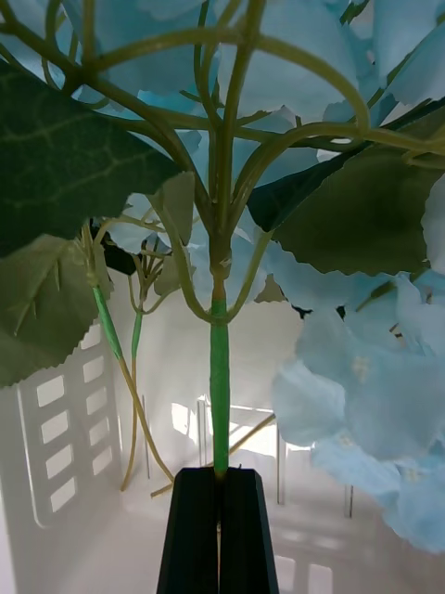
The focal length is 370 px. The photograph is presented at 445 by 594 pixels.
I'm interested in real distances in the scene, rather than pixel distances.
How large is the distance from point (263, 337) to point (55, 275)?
0.453ft

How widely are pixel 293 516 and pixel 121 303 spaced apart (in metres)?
0.205

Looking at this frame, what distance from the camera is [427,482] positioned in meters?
0.126

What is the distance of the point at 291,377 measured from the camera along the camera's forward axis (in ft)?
0.475

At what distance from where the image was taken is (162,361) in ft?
0.914

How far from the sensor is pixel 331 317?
13.8cm

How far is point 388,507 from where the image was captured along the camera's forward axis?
0.460 ft

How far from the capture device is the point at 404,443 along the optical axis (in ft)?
0.377

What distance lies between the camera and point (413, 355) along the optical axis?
12.0 centimetres

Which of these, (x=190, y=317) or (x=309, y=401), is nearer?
(x=309, y=401)

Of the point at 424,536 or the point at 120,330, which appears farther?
the point at 120,330

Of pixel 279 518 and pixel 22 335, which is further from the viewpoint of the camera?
pixel 279 518

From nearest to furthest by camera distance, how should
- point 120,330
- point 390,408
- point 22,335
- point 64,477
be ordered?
point 390,408, point 22,335, point 64,477, point 120,330

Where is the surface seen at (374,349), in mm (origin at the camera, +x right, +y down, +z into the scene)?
(54, 18, 128)

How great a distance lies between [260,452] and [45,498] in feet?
0.483

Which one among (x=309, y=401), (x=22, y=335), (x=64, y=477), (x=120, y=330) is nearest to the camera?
(x=309, y=401)

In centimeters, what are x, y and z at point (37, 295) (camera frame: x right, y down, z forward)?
(-10.2, -0.1, 20.1)

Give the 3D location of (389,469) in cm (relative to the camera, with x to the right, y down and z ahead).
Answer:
(6.3, 6.4, 13.4)

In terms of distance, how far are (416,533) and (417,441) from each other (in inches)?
1.90

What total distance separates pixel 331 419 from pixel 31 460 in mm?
185

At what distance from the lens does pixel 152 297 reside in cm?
26.7

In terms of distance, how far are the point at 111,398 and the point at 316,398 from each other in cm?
19.8

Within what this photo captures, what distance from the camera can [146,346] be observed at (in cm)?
28.1
